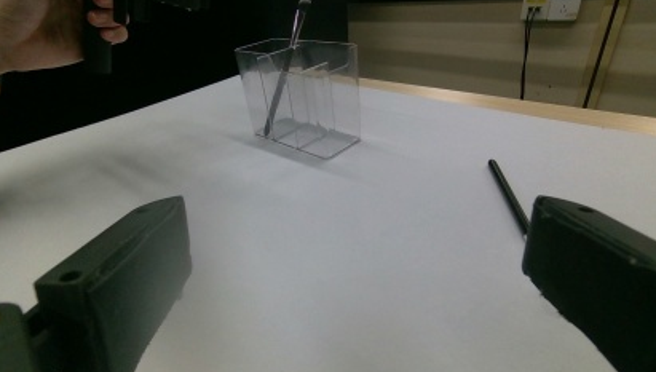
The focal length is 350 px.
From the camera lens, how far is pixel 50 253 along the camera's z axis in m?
0.270

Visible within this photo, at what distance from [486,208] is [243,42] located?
3.193 ft

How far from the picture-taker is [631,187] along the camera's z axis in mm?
262

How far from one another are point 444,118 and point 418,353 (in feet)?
0.979

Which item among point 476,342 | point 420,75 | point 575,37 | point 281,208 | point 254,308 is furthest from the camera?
point 420,75

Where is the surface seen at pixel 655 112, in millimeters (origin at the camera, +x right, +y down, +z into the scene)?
(1082, -243, 1149)

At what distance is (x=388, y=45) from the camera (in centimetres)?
162.3

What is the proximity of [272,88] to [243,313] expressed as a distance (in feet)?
0.755

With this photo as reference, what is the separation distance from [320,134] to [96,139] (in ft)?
1.101

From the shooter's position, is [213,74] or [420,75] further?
[420,75]

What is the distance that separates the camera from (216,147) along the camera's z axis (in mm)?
405

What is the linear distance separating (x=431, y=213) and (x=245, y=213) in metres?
0.150

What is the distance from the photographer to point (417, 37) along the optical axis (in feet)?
4.977

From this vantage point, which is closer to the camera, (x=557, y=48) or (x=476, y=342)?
(x=476, y=342)

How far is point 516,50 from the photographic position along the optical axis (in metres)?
1.302

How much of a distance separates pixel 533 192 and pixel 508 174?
0.094ft

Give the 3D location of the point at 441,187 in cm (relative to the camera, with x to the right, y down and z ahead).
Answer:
(9.5, 0.1, 29.0)

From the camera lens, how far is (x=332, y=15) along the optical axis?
1.294 m

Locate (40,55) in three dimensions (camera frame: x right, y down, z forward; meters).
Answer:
(-0.275, -0.125, 0.326)

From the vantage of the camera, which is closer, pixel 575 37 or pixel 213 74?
pixel 213 74

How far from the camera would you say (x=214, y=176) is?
34.7 cm

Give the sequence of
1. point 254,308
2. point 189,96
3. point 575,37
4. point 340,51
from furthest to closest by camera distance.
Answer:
point 575,37 > point 189,96 > point 340,51 > point 254,308

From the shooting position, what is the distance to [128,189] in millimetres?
344
